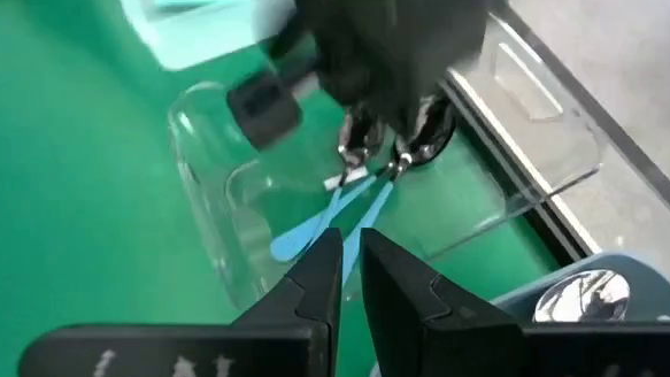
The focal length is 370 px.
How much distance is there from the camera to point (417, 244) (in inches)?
12.55

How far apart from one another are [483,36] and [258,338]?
0.536 feet

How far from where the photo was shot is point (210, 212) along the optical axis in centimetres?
32.0

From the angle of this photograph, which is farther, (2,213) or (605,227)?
(605,227)

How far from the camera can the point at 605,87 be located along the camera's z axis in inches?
58.99

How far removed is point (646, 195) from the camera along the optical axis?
4.298ft

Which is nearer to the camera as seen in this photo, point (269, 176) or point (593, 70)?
point (269, 176)

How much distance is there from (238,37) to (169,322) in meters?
0.278

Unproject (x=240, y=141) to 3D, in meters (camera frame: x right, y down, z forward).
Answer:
(-0.089, -0.044, 0.351)

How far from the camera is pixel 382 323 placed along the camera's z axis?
84 mm

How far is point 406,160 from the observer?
0.337 meters

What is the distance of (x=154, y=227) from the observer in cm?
31.3

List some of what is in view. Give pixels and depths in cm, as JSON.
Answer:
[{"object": "silver spoon bowl", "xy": [583, 295], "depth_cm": 24.4}]

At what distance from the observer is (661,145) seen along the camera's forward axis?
4.585 ft

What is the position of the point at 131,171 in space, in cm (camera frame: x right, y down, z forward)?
(-18.5, -1.5, 33.2)

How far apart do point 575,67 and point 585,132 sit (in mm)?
1575

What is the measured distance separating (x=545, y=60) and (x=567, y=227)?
1.505 metres

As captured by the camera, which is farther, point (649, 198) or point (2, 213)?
point (649, 198)
